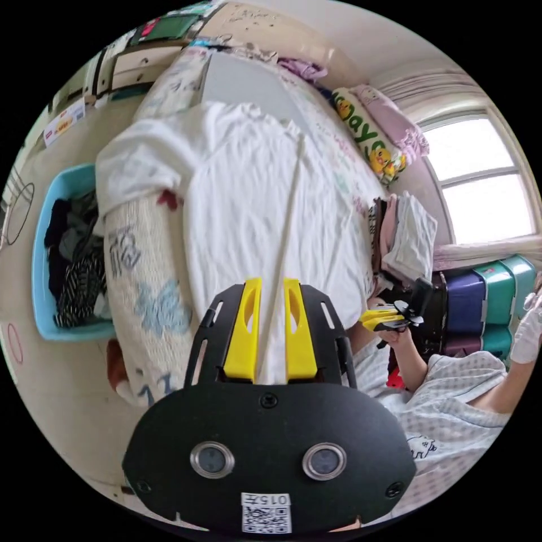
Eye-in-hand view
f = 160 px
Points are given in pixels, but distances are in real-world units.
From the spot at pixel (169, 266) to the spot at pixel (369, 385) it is 594 mm.
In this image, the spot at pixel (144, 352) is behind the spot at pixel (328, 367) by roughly 93 mm.
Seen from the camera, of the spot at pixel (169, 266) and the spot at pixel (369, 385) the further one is the spot at pixel (369, 385).
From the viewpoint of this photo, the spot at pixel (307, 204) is 335 mm away.
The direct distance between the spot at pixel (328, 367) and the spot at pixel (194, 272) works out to 186 mm.
